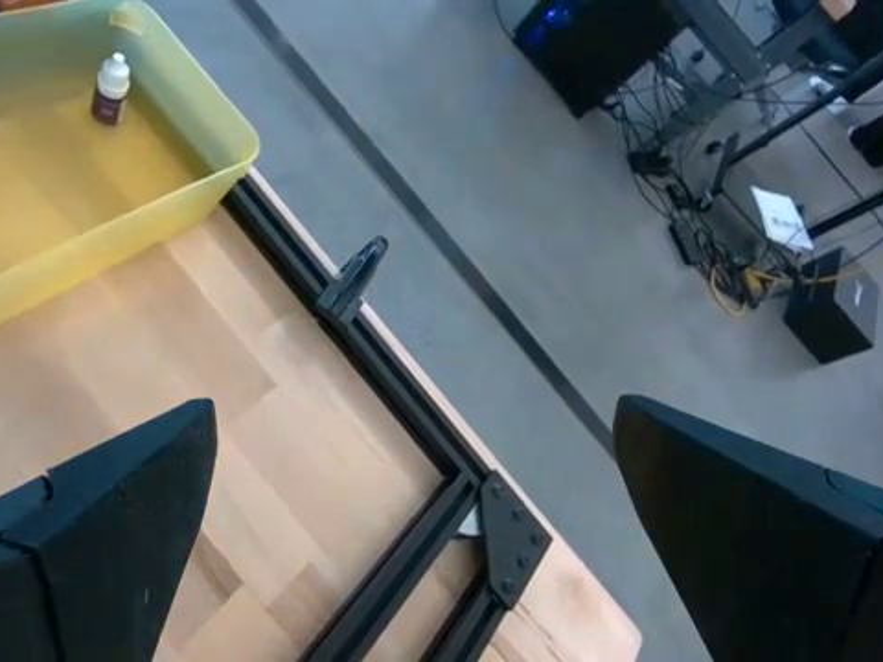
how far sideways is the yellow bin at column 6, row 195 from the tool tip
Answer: 21.2cm left to line up with the yellow bin at column 6, row 195.
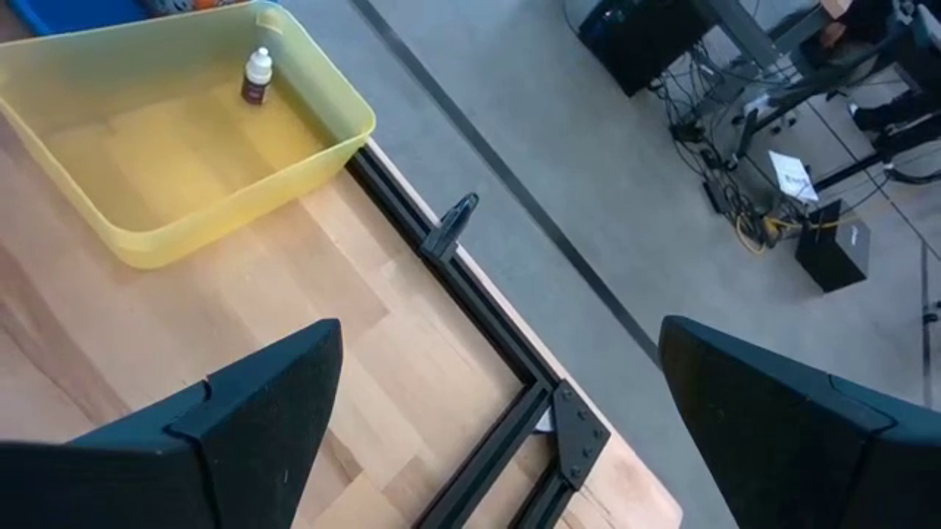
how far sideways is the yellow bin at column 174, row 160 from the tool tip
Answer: 21.2cm left to line up with the yellow bin at column 174, row 160.
